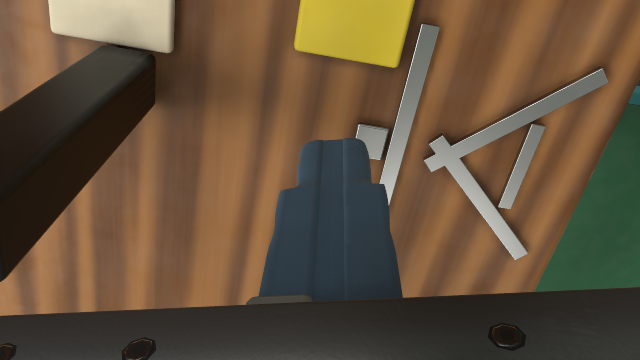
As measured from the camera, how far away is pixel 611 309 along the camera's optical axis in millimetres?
71

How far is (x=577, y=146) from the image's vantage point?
0.422m

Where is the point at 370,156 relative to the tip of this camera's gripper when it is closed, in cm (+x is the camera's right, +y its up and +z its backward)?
(3.7, 1.5, -26.2)

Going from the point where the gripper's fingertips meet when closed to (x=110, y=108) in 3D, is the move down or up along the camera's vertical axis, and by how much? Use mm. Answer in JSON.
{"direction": "up", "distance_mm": 40}

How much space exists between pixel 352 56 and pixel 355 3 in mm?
38

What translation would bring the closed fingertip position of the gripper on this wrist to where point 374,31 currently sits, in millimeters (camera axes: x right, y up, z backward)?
(34, 103, -208)

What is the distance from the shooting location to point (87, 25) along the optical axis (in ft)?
1.234

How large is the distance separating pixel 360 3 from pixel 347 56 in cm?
3.9

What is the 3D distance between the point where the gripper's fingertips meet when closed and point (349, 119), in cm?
25.8

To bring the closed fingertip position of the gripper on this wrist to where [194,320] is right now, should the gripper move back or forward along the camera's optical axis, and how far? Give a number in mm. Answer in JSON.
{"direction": "back", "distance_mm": 87}

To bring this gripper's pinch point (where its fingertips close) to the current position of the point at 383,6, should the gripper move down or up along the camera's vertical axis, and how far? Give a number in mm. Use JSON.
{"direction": "up", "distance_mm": 118}

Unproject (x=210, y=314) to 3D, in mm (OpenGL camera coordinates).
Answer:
(-16, -20, -77)

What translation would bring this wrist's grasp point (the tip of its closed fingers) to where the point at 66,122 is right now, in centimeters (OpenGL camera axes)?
(-14.0, 2.6, -11.0)

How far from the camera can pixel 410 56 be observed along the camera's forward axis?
1.279 ft

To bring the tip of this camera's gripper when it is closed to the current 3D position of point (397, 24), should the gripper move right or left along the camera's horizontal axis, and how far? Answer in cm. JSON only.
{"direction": "right", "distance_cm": 5.1}

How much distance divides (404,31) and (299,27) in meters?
0.076

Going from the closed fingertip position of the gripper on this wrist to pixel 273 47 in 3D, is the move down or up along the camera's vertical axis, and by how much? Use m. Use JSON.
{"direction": "up", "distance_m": 0.096}

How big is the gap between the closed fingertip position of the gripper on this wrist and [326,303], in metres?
0.090

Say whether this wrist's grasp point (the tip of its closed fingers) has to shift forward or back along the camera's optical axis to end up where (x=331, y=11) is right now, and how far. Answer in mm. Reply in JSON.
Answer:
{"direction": "forward", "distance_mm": 202}

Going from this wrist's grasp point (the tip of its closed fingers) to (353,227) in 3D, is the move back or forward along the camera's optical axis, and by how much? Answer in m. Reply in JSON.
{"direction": "back", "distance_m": 0.049}
